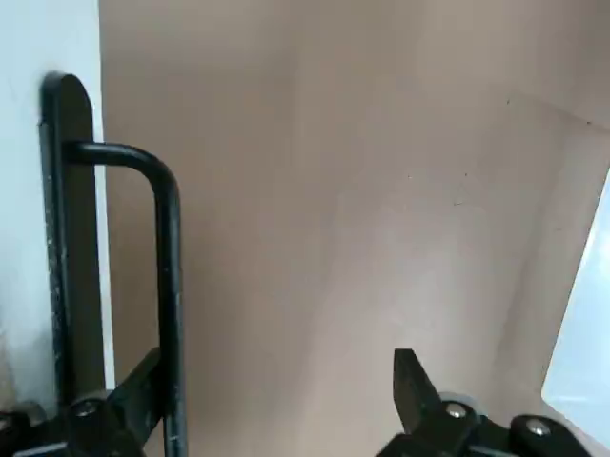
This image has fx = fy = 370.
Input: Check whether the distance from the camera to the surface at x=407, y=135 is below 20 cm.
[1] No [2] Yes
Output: [1] No
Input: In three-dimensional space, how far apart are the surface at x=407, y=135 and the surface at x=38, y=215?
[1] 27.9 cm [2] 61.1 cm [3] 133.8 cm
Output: [1] 27.9 cm
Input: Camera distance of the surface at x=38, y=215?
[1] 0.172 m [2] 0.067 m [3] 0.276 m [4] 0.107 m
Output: [4] 0.107 m
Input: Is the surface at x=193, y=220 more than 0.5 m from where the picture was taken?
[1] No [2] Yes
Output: [1] No
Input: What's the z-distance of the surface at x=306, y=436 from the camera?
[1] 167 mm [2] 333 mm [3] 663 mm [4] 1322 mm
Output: [2] 333 mm
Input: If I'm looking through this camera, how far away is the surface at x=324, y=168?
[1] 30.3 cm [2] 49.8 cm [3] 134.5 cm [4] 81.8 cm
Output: [1] 30.3 cm
